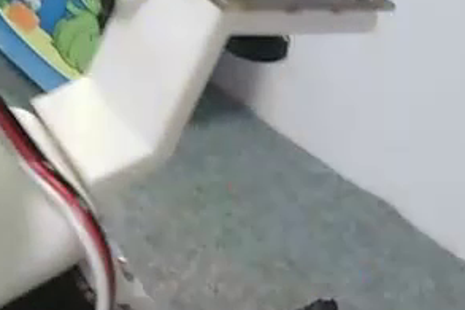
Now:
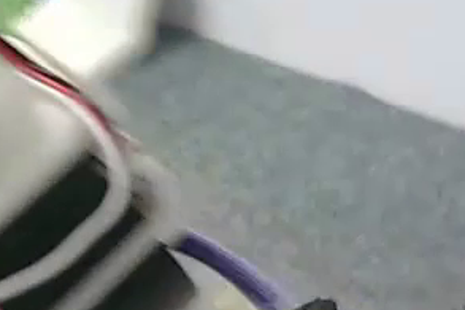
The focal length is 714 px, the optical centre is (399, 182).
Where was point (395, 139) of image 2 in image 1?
[418, 267]
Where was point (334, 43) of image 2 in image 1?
[380, 157]
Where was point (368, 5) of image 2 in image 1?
[426, 132]
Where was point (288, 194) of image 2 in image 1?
[301, 295]
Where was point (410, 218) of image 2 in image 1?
out of view
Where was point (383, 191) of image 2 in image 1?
out of view
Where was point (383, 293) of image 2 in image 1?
out of view
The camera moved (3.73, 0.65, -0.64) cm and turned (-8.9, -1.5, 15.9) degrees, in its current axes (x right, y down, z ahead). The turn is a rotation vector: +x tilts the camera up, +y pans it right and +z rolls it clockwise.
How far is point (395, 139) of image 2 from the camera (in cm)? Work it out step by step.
Same point in image 1: (418, 267)
Lens distortion: small
With the camera's turn undone = (418, 267) rotated by (8.9, 1.5, -15.9) degrees = (444, 146)
Shift in x = 444 - 395 = 49 px
Pixels from centre = 444 - 399 = 45 px
Depth = (focal length * move right - pixels from centre * move ahead) / shift = (714 * 3.73 - 45 * (-0.64)) / 49 = (2663.22 - (-28.8)) / 49 = 2692.02 / 49 = 54.9 cm
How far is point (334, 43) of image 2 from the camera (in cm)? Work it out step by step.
Same point in image 1: (380, 157)
Lens distortion: small
With the camera's turn undone = (380, 157) rotated by (8.9, 1.5, -15.9) degrees = (377, 50)
Shift in x = 377 - 334 = 43 px
Pixels from centre = 377 - 399 = -22 px
Depth = (focal length * move right - pixels from centre * move ahead) / shift = (714 * 3.73 - (-22) * (-0.64)) / 43 = (2663.22 - 14.08) / 43 = 2649.14 / 43 = 61.6 cm
